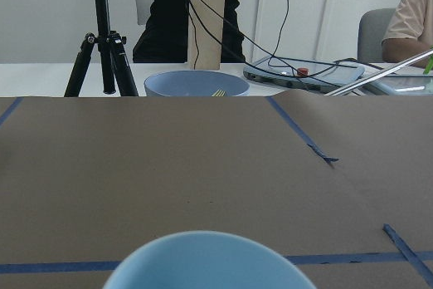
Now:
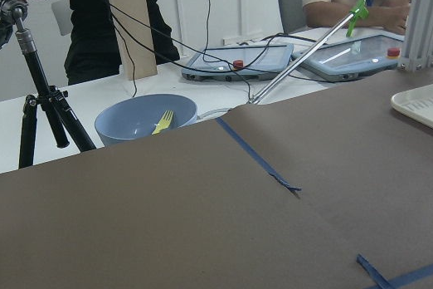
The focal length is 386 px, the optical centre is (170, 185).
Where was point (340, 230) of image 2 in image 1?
[371, 201]
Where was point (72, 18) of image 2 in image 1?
[151, 8]
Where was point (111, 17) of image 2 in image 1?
[187, 4]
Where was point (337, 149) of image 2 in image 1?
[387, 140]
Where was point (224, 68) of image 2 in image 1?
[287, 73]
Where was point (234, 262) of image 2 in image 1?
[246, 202]
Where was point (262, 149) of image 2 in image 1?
[306, 126]
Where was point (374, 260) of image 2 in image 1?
[403, 232]
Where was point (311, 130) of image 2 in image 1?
[363, 122]
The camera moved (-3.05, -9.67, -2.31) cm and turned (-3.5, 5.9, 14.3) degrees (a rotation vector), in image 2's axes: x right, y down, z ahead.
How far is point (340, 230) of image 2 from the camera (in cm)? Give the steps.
Same point in image 1: (371, 201)
Lens distortion: small
Without the rotation = (371, 201) rotated by (3.5, -5.9, -14.3) degrees = (319, 134)
Shift in y = 134 - 230 = -96 px
Pixels from centre = 134 - 185 = -51 px
Depth = (focal length * move down - pixels from centre * move ahead) / shift = (386 * (-9.67) - (-51) * (-2.31)) / (-96) = (-3732.62 - 117.81) / (-96) = -3850.43 / (-96) = 40.1 cm
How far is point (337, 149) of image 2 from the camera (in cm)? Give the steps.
Same point in image 1: (387, 140)
Lens distortion: small
Without the rotation = (387, 140) rotated by (3.5, -5.9, -14.3) degrees = (320, 73)
Shift in y = 73 - 149 = -76 px
Pixels from centre = 73 - 185 = -112 px
Depth = (focal length * move down - pixels from centre * move ahead) / shift = (386 * (-9.67) - (-112) * (-2.31)) / (-76) = (-3732.62 - 258.72) / (-76) = -3991.34 / (-76) = 52.5 cm
